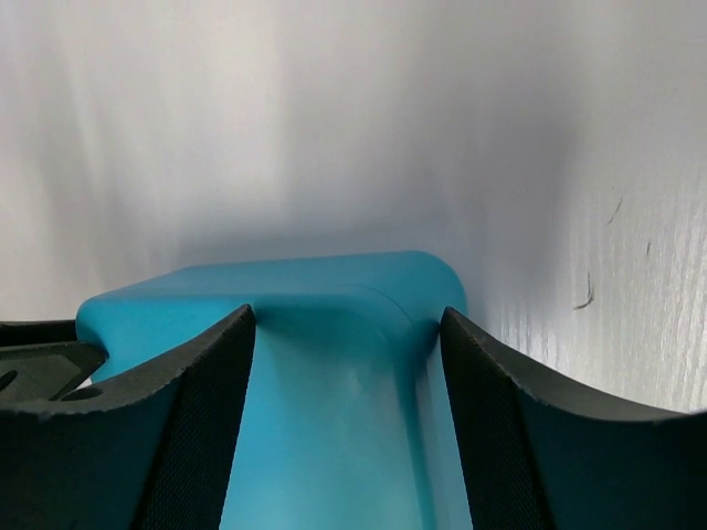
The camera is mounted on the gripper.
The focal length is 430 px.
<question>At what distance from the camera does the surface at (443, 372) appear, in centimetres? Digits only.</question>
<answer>14.5</answer>
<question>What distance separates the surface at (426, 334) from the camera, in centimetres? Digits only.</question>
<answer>13.5</answer>
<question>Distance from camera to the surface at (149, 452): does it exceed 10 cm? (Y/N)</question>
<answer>N.</answer>
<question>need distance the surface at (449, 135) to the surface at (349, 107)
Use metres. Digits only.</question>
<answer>0.046</answer>
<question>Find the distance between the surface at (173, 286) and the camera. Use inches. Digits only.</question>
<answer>7.7</answer>
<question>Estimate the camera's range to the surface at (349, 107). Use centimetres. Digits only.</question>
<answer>18.5</answer>
